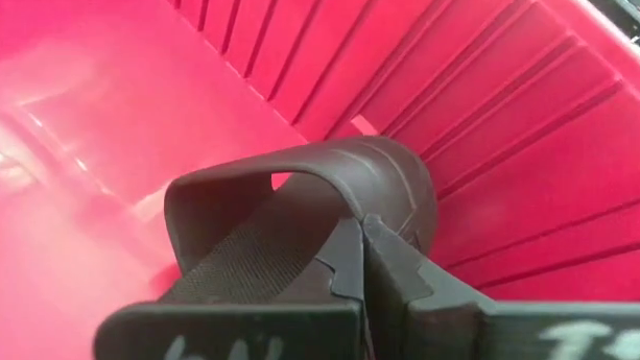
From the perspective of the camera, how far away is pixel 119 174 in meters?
0.245

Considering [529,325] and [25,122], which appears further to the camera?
[25,122]

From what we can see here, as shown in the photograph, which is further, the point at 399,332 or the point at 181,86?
the point at 181,86

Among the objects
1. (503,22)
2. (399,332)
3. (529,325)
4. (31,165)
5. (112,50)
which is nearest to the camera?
(529,325)

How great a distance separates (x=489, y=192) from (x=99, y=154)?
0.911ft

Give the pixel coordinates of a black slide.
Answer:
(300, 220)

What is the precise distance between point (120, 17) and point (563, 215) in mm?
379

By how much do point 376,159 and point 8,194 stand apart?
22.5 centimetres

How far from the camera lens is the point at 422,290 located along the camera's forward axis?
0.206 feet

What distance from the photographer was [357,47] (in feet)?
0.790

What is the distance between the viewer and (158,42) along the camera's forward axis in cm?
31.2

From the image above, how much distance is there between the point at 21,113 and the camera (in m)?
0.235

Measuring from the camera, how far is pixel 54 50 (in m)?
0.268

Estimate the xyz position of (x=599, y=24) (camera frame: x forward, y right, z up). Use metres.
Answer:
(0.161, 0.134, 0.074)

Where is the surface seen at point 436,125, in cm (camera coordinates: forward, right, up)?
(24.1, 8.3, 3.9)

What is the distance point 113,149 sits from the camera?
0.827 feet

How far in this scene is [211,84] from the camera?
0.315 meters

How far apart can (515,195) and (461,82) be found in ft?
0.261
